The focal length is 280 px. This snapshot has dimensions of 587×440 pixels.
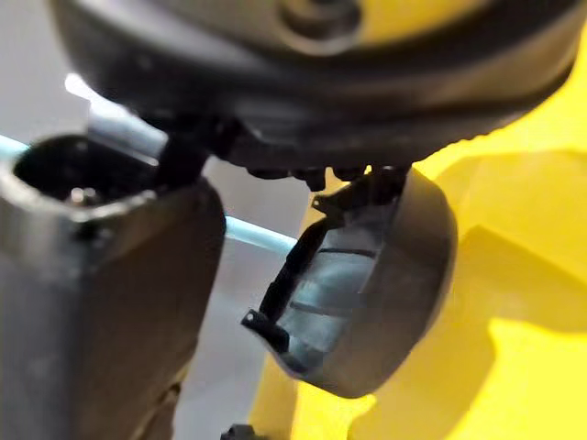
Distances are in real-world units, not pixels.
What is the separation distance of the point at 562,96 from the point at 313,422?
0.249 meters

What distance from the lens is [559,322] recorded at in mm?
97

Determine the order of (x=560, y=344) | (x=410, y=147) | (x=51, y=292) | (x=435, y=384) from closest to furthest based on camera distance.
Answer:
(x=51, y=292) → (x=410, y=147) → (x=560, y=344) → (x=435, y=384)

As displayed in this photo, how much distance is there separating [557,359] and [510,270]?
0.120 ft

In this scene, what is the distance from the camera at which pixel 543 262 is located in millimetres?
109

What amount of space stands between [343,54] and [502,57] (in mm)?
27

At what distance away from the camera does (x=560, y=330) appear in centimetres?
9.6

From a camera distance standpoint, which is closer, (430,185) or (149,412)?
(149,412)

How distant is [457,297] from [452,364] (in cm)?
3.1

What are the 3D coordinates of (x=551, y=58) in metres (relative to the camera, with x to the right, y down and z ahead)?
(0.045, -0.030, 0.049)

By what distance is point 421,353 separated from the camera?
144mm

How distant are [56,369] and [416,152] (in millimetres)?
84

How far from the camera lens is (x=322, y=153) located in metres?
0.064

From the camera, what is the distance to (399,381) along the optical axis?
15.1 cm

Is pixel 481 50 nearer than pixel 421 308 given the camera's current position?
Yes

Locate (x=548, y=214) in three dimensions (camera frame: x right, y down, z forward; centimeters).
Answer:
(10.2, -0.4, 11.3)

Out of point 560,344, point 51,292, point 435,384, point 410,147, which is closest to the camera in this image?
point 51,292

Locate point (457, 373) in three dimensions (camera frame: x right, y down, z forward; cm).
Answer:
(7.0, 6.6, 12.4)

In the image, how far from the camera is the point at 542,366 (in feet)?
0.319

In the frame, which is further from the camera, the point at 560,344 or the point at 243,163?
the point at 560,344

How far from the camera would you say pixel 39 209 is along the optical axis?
0.038 m

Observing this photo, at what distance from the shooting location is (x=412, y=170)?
0.378 ft
